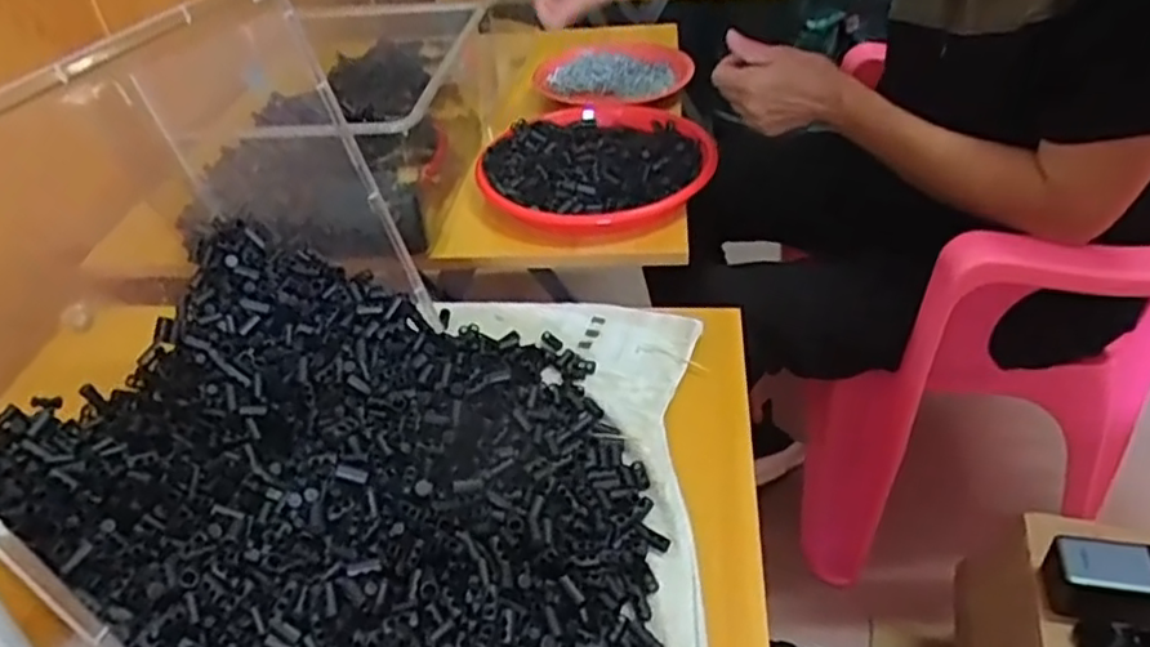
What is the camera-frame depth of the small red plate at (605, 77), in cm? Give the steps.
Edge pixels: (535, 74), (694, 73)
True size across the line of sight ~ 20.8 cm
Apparent size = sqrt((694 - 535)**2 + (74 - 73)**2) = 159 px
Focal length ~ 810 px
Distance from the camera = focal length * true size / apparent size = 810 * 20.8 / 159 = 106.0 cm
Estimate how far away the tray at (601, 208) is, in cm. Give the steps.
Edge pixels: (475, 169), (716, 169)
True size across the line of sight ~ 24.7 cm
Apparent size = 716 - 475 = 241 px
Distance from the camera = focal length * true size / apparent size = 810 * 24.7 / 241 = 83.0 cm
